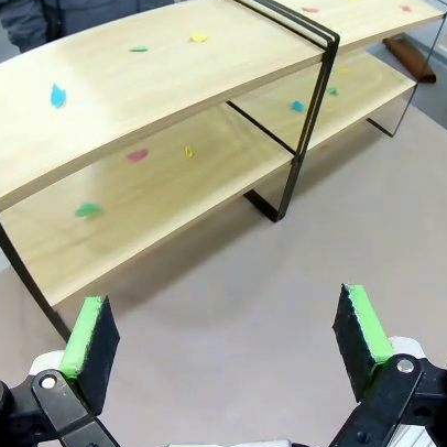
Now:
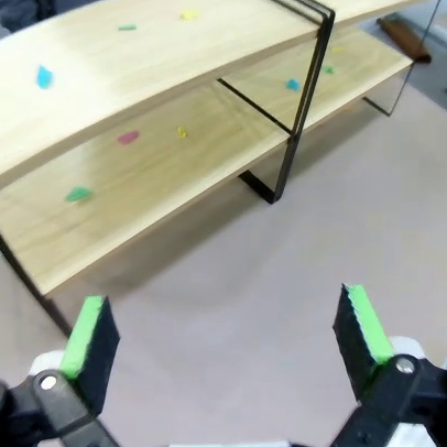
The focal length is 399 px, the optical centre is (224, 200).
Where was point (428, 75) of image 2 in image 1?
[432, 95]
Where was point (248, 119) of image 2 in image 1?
[254, 139]
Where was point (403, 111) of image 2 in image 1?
[406, 132]
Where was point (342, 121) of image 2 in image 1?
[346, 142]
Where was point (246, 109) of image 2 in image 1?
[251, 130]
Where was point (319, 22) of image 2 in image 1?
[324, 46]
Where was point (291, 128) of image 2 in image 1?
[295, 148]
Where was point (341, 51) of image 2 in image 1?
[346, 72]
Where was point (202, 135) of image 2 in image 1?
[208, 155]
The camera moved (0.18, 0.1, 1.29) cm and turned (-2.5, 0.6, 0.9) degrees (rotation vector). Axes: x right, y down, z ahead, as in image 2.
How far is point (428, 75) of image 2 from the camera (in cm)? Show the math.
Match in image 1: (432, 95)
Lens distortion: too large to triangulate
Depth ~ 244.3 cm
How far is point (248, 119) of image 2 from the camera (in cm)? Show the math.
Match in image 1: (254, 139)
Lens distortion: small
With the camera's turn undone = (254, 139) rotated by (2.5, -0.6, -0.9) degrees = (249, 121)
Parallax in y = 121 - 119 = 2 px, too small to triangulate
Depth ~ 58.3 cm
